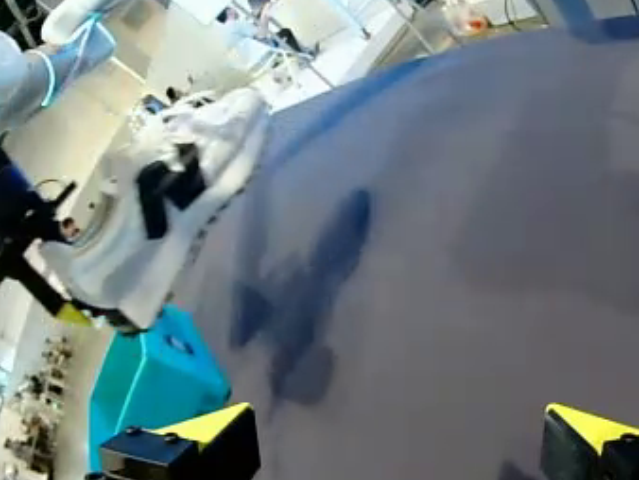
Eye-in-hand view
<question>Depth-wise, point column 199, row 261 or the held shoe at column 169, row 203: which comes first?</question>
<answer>held shoe at column 169, row 203</answer>
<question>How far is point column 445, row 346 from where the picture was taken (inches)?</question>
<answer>12.6</answer>
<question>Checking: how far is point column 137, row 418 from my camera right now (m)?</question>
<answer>0.485</answer>
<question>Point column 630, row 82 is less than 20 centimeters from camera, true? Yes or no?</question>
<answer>No</answer>
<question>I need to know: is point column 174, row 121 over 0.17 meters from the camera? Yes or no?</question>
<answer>Yes</answer>
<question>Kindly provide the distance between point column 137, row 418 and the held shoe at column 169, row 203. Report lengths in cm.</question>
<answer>33.5</answer>
